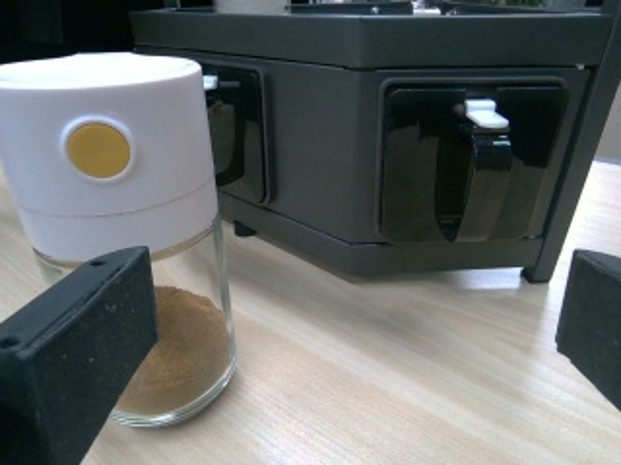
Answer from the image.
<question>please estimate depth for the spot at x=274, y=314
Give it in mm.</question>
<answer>130</answer>
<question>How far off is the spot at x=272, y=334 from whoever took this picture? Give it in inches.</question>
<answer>4.8</answer>
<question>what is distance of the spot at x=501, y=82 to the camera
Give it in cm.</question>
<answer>10.8</answer>
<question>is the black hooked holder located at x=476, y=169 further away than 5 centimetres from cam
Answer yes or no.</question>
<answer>yes</answer>
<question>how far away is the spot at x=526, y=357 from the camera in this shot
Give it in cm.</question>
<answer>11.5</answer>
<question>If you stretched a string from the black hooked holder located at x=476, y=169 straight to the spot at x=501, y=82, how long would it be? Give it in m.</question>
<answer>0.029</answer>
